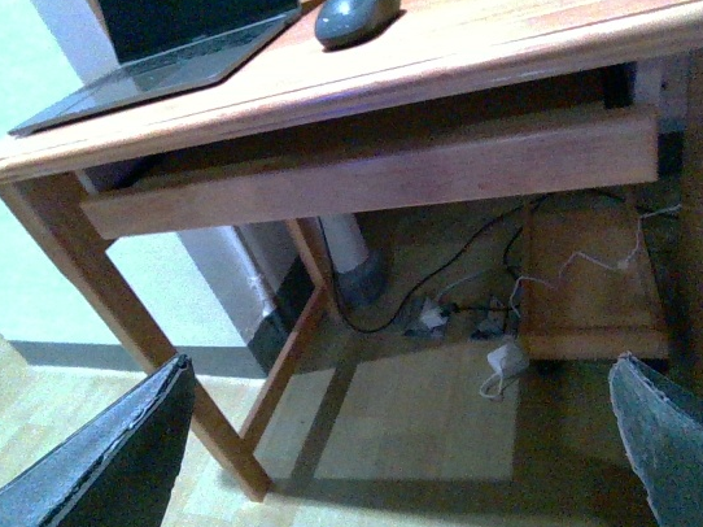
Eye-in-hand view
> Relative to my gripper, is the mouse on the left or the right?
Left.
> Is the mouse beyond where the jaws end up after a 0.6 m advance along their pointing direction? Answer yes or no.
No.
